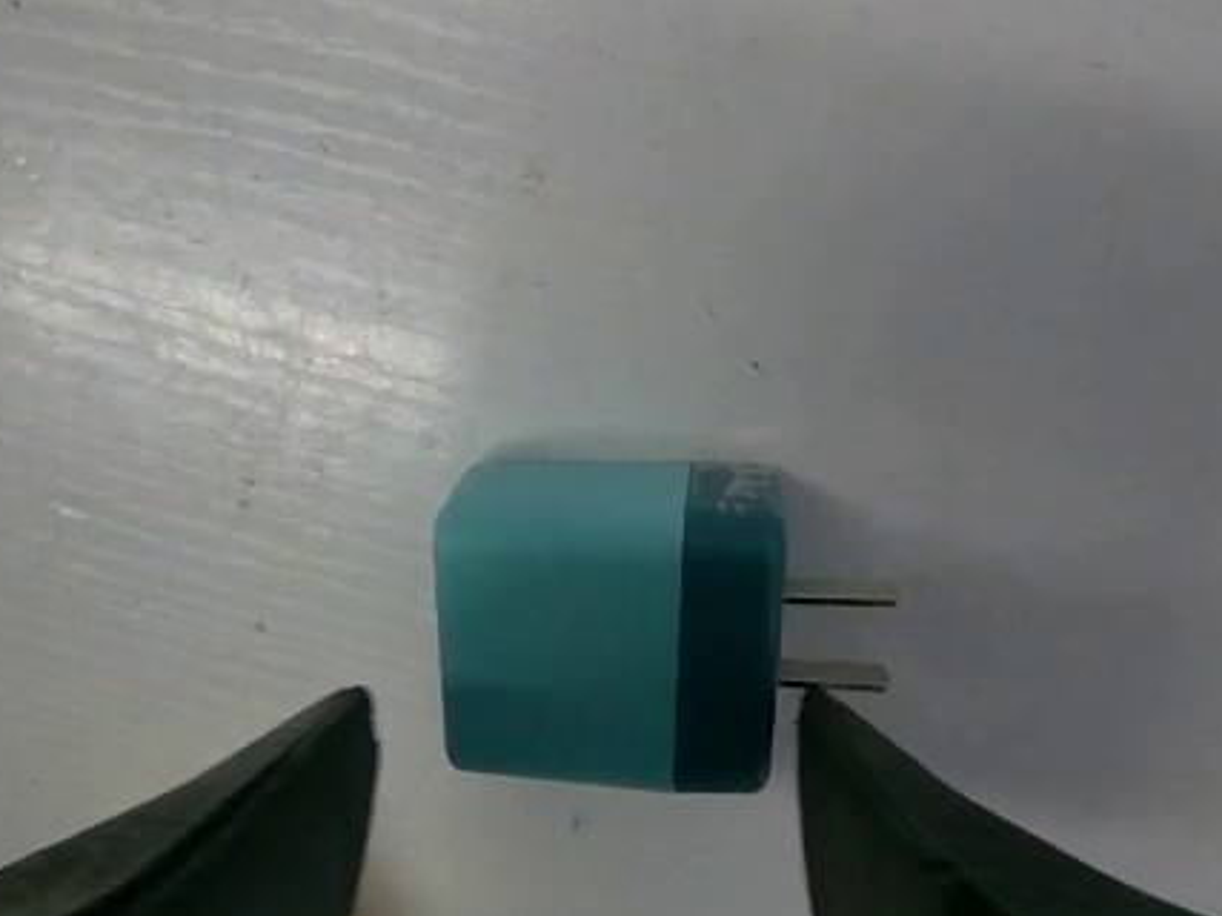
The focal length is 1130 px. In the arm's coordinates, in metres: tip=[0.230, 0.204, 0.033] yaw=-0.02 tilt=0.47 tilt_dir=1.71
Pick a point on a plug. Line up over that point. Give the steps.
Plug: pixel (613, 593)
Spot straight below the gripper: (580, 721)
Error right in the image ≈ 0.005 m
Error up in the image ≈ 0.019 m
Image right, in the arm's axes = (cos(yaw), sin(yaw)) = (cos(-0.02), sin(-0.02)) = (1.000, -0.020)
Image up, in the arm's axes = (-sin(yaw), cos(yaw)) = (0.020, 1.000)
Move = error right * image right + error up * image up = 0.005 * (1.000, -0.020) + 0.019 * (0.020, 1.000) = (0.005, 0.019) m
New position = tip + move = (0.230, 0.204) + (0.005, 0.019) = (0.235, 0.223) m
Distance to move = sqrt(0.005^2 + 0.019^2) = 0.01965 m
Lined up before the move (within 0.02 m)? 0.01965 < 0.02, so yes
